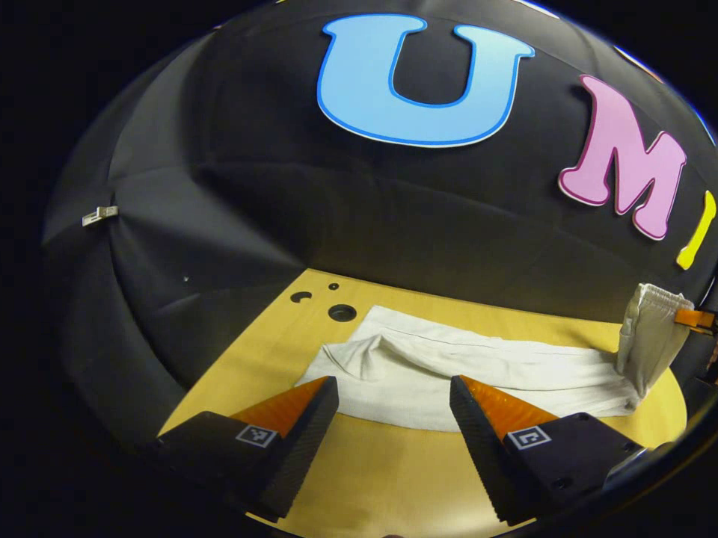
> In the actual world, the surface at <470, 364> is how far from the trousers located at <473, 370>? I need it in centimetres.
1.5
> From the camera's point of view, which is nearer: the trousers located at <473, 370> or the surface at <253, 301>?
trousers located at <473, 370>
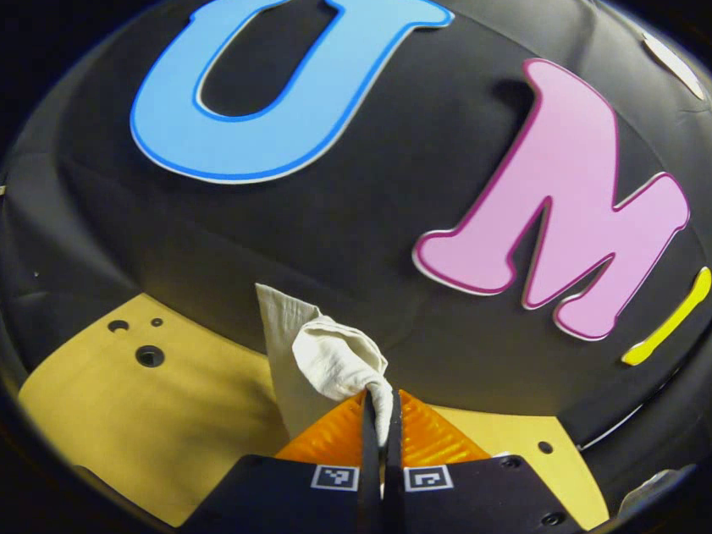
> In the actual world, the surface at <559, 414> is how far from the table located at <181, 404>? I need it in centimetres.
81.6
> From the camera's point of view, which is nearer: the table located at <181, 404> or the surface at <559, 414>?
table located at <181, 404>
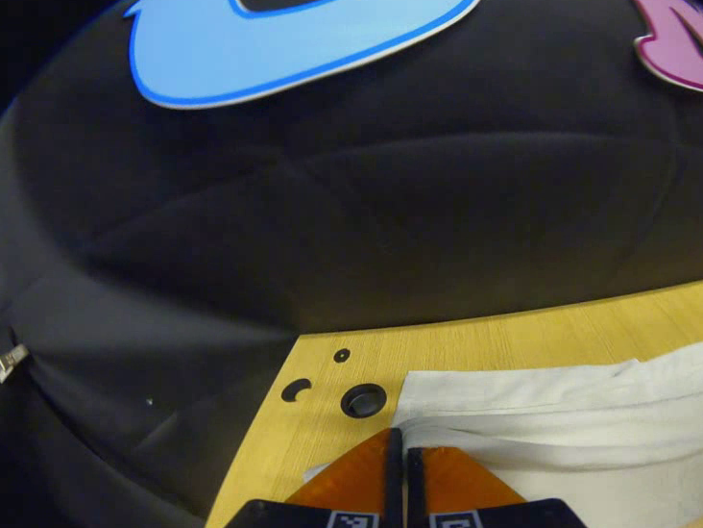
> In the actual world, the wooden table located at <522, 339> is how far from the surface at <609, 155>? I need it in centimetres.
25.5
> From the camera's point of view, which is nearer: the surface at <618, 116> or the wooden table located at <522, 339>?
surface at <618, 116>
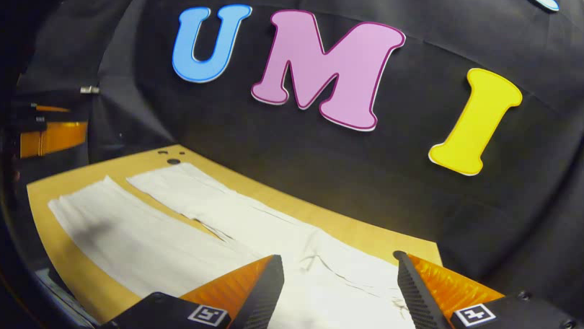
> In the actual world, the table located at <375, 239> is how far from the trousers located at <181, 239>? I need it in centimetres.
51.8
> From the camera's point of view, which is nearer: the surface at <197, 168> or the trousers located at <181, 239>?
trousers located at <181, 239>
